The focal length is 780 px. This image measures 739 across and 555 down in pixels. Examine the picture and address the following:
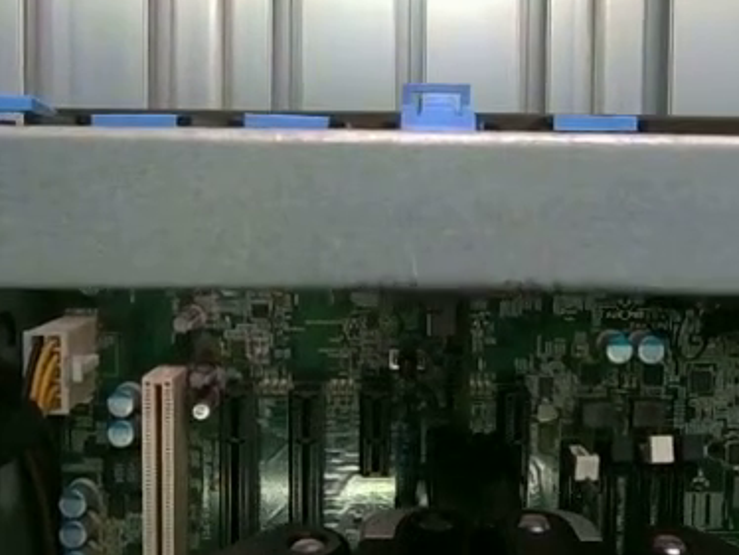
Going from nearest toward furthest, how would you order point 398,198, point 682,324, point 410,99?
point 398,198
point 410,99
point 682,324

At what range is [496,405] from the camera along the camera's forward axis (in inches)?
9.18

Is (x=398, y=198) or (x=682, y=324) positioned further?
(x=682, y=324)

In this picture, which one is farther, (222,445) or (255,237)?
(222,445)

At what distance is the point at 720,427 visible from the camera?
0.23 meters

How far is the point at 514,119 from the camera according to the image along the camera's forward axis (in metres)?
0.23

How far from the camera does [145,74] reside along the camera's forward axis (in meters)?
0.25

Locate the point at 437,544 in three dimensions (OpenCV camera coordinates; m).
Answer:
(0.009, 0.036, 0.106)

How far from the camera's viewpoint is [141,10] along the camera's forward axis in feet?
0.80

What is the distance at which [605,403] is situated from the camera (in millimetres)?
229

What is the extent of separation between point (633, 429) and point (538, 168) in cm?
17.0

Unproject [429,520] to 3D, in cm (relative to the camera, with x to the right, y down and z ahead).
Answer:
(0.9, 3.5, 11.4)

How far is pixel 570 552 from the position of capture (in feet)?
0.33

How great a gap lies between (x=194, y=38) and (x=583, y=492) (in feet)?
0.60

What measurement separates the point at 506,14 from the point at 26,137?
0.19 meters

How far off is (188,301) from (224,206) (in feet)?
0.52

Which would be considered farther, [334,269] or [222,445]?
[222,445]

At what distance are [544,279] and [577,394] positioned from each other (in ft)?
0.53

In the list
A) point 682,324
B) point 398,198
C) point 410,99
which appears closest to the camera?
point 398,198

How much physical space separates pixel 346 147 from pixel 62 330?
0.16m

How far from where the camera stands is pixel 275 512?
0.24 metres

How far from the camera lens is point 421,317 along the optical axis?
233 millimetres

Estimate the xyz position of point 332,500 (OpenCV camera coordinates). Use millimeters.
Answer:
(-11, 67, 240)
